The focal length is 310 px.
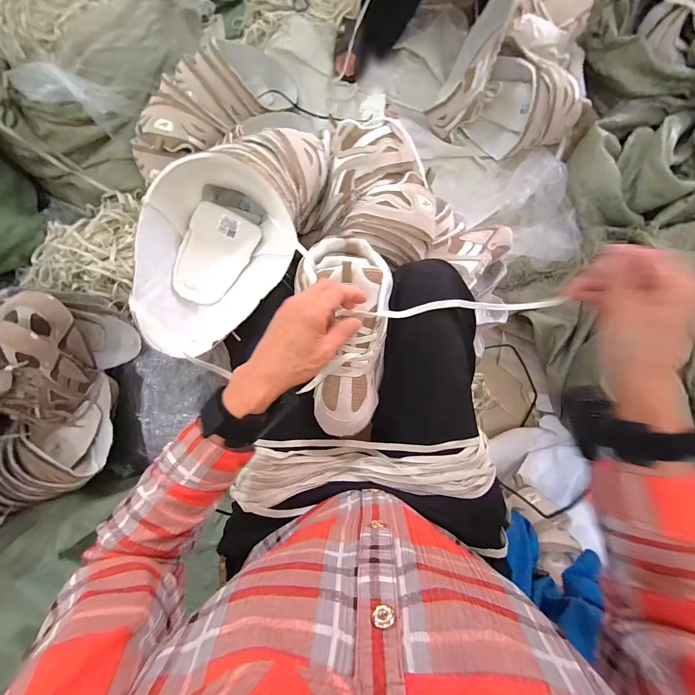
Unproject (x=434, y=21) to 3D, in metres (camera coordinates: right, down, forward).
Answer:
(0.216, -0.805, 0.767)

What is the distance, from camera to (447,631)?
16.3cm

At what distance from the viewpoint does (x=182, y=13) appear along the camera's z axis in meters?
0.86

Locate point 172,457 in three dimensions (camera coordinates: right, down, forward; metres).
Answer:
(-0.149, 0.094, 0.264)

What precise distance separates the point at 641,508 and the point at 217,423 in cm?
35.3

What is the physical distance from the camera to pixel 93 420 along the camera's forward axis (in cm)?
65.3

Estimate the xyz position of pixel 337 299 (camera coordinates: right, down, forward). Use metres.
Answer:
(-0.009, -0.045, 0.288)

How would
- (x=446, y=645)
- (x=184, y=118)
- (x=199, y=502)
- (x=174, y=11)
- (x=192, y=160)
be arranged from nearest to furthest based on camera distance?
(x=446, y=645) → (x=199, y=502) → (x=192, y=160) → (x=184, y=118) → (x=174, y=11)

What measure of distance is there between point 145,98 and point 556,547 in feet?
4.30

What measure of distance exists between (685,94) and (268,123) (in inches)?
36.00

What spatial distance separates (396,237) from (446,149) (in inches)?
21.47

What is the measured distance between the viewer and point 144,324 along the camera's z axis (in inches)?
13.67

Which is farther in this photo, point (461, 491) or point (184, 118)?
point (184, 118)

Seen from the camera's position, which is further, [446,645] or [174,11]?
[174,11]

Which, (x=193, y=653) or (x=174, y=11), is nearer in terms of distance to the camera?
(x=193, y=653)

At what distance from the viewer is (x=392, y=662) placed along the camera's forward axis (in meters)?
0.16

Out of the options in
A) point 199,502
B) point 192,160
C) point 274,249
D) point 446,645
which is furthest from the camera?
point 274,249

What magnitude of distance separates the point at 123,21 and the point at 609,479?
4.040 feet

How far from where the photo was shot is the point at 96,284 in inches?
27.09

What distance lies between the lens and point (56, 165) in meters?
0.77

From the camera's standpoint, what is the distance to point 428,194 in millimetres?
453

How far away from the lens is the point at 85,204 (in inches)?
33.02

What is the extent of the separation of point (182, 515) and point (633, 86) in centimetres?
111.9
